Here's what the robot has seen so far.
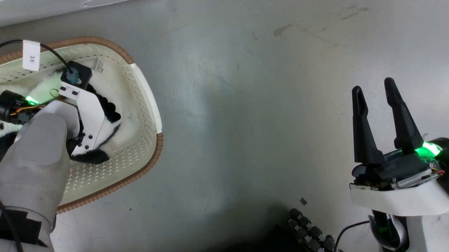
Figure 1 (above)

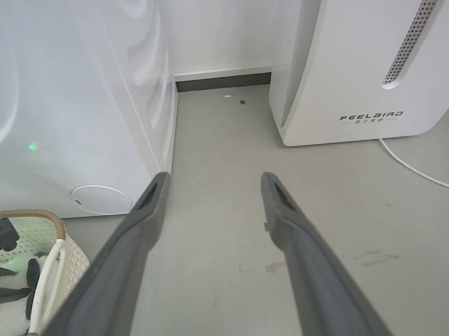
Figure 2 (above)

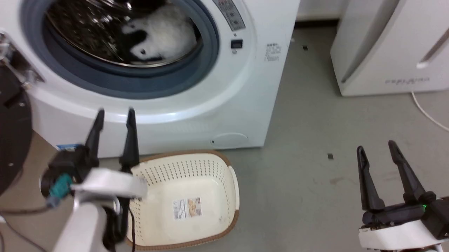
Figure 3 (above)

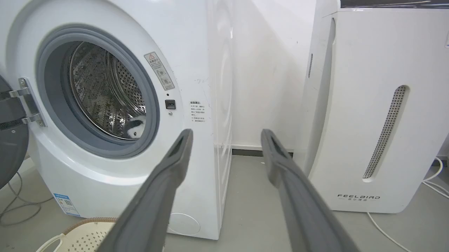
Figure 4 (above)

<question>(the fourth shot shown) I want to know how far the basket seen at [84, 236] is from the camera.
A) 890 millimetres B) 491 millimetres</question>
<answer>B</answer>
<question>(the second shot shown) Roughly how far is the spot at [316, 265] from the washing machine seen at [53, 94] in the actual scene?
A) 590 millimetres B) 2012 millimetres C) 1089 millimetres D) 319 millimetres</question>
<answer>D</answer>
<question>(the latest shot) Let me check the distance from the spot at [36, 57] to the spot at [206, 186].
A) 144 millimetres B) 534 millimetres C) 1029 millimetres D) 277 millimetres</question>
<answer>B</answer>
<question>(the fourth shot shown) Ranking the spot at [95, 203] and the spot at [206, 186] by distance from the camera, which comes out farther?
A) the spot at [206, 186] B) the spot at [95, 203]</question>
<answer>B</answer>
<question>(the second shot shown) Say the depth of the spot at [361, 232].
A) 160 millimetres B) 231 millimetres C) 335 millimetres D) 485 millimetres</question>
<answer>D</answer>
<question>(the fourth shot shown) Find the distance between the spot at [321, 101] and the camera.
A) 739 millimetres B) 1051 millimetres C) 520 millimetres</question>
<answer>C</answer>
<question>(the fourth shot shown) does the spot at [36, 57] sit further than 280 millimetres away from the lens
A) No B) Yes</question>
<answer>B</answer>
